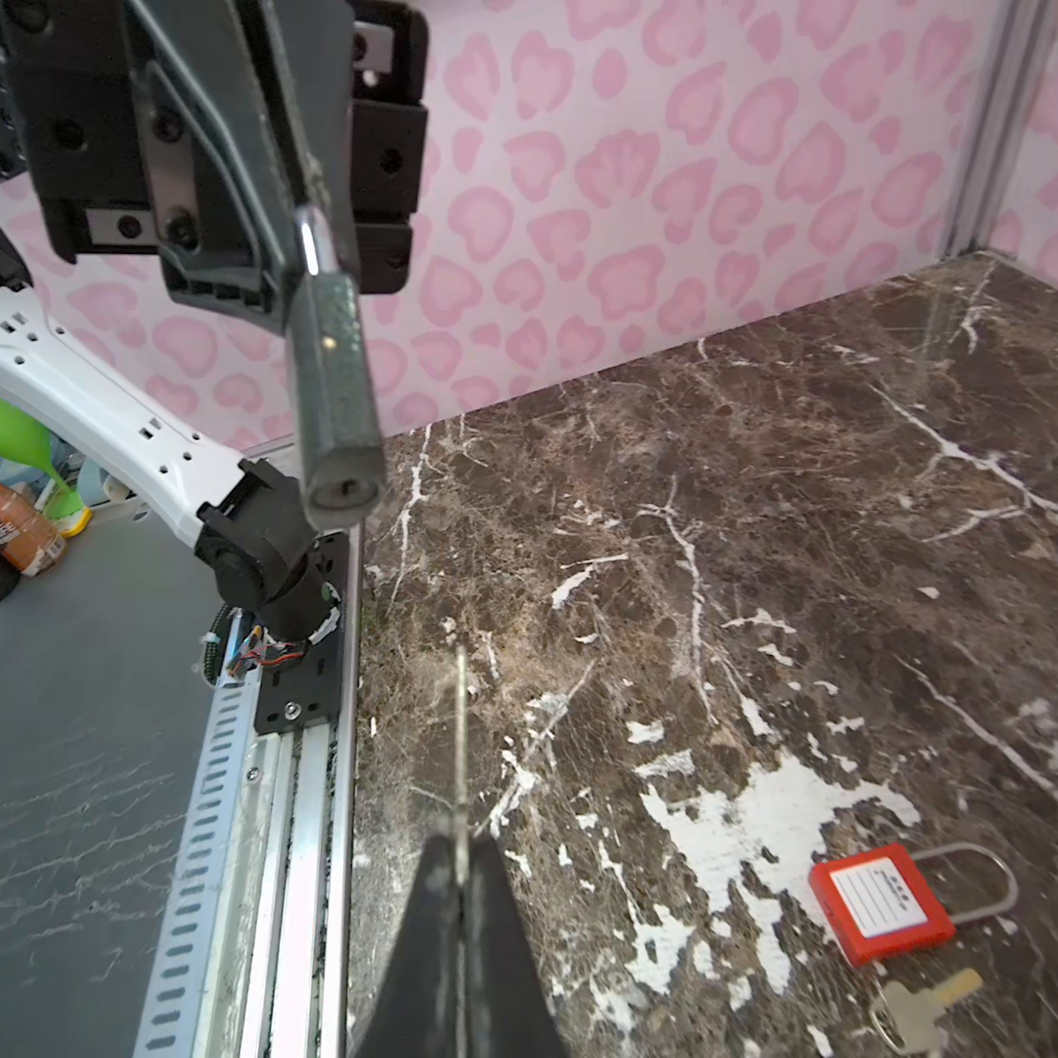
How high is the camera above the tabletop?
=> 378 millimeters
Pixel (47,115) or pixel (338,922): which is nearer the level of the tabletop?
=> Pixel (338,922)
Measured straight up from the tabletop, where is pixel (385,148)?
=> 342 millimeters
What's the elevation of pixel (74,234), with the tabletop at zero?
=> 352 millimeters
